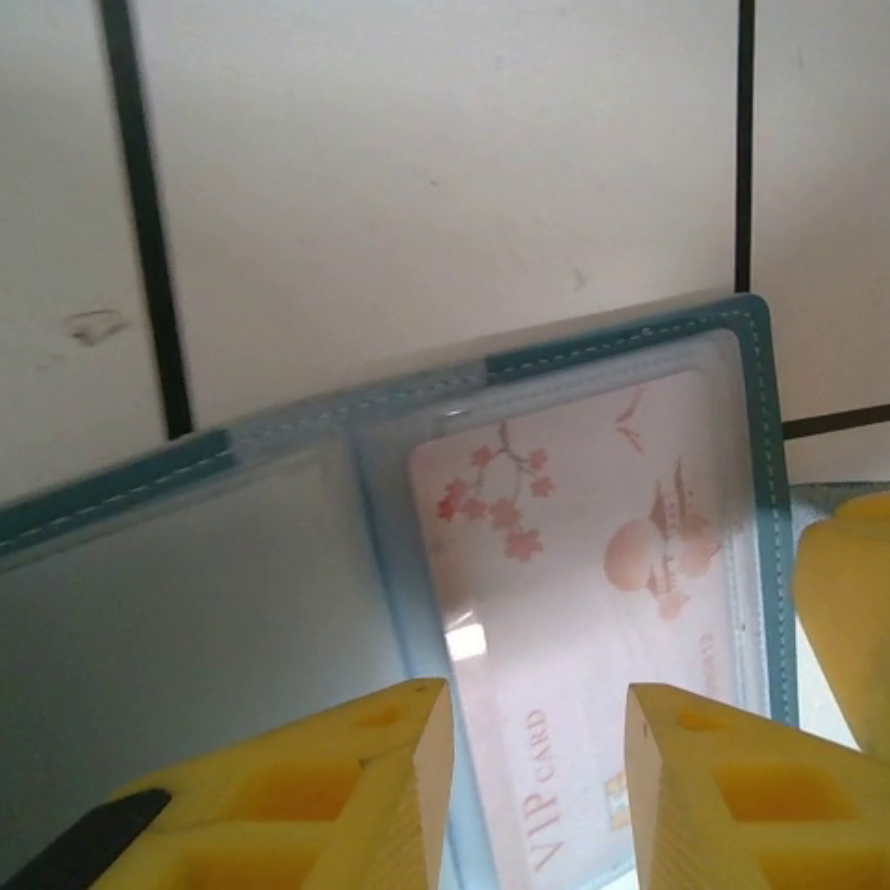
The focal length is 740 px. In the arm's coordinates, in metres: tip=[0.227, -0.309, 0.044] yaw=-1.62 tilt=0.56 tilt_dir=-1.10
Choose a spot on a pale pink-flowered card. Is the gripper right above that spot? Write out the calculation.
Pale pink-flowered card: pixel (575, 518)
Going straight down, the gripper lands at: (446, 624)
Offset right in the picture ≈ 0.024 m
Offset up in the picture ≈ 0.015 m
Picture right, in the arm's axes = (cos(yaw), sin(yaw)) = (cos(-1.62), sin(-1.62)) = (-0.049, -0.999)
Picture up, in the arm's axes = (-sin(yaw), cos(yaw)) = (0.999, -0.049)
Move = offset right × picture right + offset up × picture up = 0.024 × (-0.049, -0.999) + 0.015 × (0.999, -0.049) = (0.014, -0.025) m
New position = tip + move = (0.227, -0.309) + (0.014, -0.025) = (0.241, -0.334) m
Length of the move = √(0.014² + (-0.025)²) = 0.029 m
Lined up (within 0.02 m)? 0.029 ≥ 0.02, so no
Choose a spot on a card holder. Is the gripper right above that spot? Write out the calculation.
Card holder: pixel (154, 610)
Going straight down, the gripper lands at: (446, 624)
Offset right in the picture ≈ -0.043 m
Offset up in the picture ≈ 0.010 m
Picture right, in the arm's axes = (cos(yaw), sin(yaw)) = (cos(-1.62), sin(-1.62)) = (-0.049, -0.999)
Picture up, in the arm's axes = (-sin(yaw), cos(yaw)) = (0.999, -0.049)
Move = offset right × picture right + offset up × picture up = -0.043 × (-0.049, -0.999) + 0.010 × (0.999, -0.049) = (0.012, 0.042) m
New position = tip + move = (0.227, -0.309) + (0.012, 0.042) = (0.239, -0.267) m
Length of the move = √(0.012² + 0.042²) = 0.044 m
Lined up (within 0.02 m)? 0.044 ≥ 0.02, so no
